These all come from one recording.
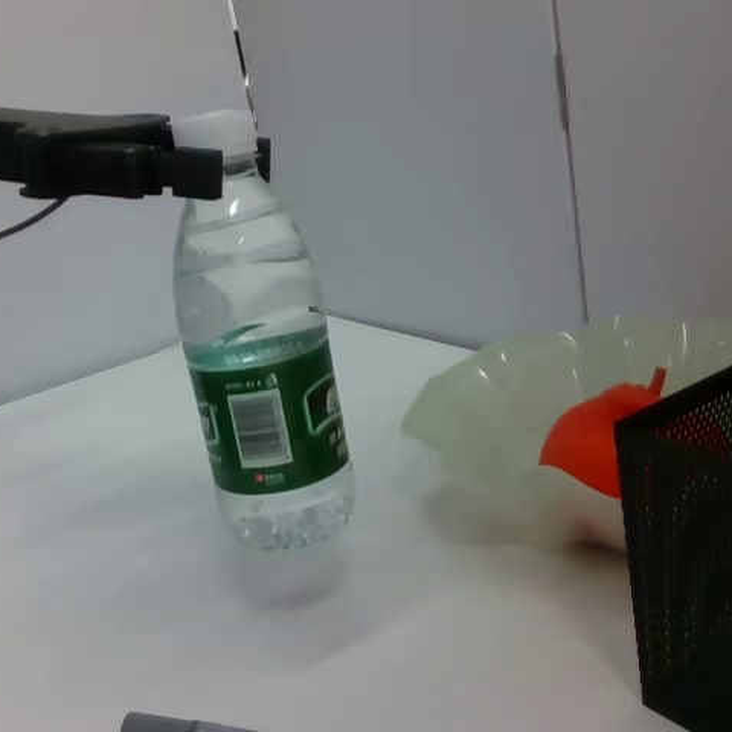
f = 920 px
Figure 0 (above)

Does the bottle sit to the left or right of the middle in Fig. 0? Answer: left
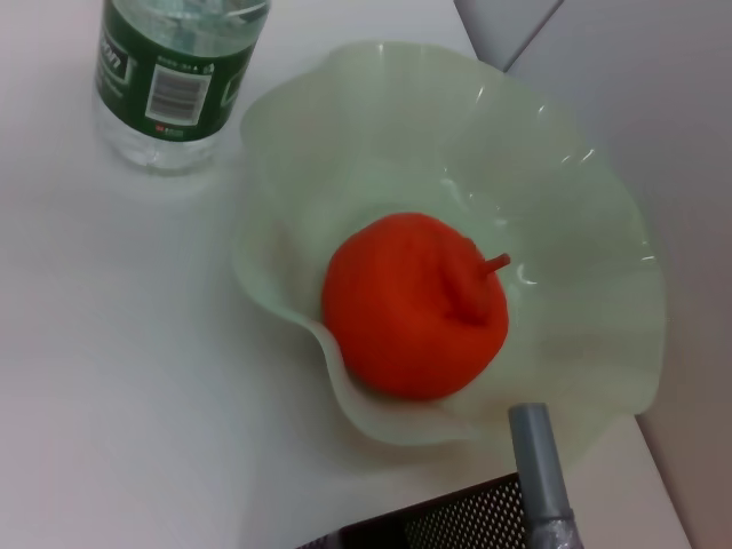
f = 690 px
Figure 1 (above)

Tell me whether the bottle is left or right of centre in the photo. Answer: left
